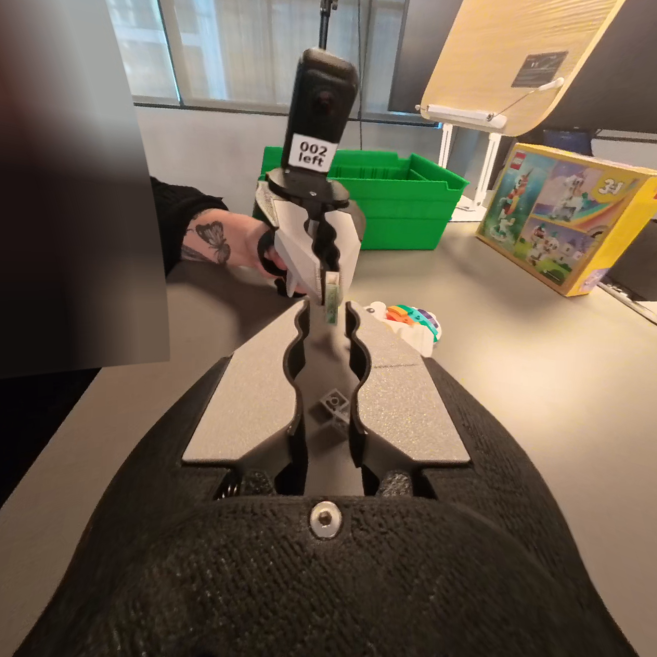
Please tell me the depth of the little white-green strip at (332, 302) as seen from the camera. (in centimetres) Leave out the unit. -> 16.2
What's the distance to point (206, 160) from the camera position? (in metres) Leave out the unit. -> 2.534
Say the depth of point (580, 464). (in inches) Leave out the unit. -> 7.6
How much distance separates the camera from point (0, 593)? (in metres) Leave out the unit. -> 0.129
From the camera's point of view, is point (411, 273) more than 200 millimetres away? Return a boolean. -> true
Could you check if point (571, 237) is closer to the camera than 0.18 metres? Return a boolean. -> false
